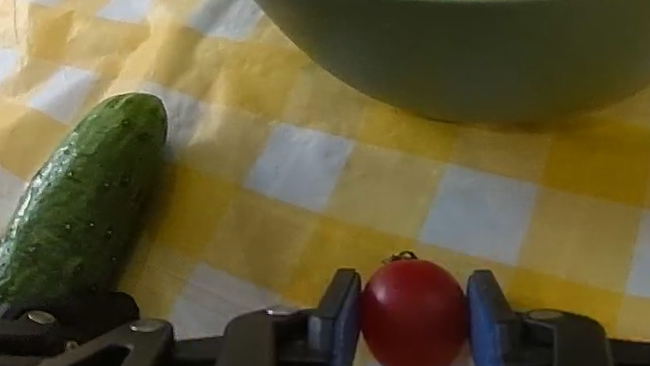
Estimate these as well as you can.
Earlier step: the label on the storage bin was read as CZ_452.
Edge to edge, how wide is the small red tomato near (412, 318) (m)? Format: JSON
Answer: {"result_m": 0.027}
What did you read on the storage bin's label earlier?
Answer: The storage bin's label read CZ_452.
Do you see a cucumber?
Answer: Yes, on the left.
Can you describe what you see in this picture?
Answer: My gripper is around a small red tomato above a yellow and white checkered tablecloth, with a cucumber on the left and part of a green bowl at the top.
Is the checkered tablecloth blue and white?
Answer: No, the checkered tablecloth is yellow and white.
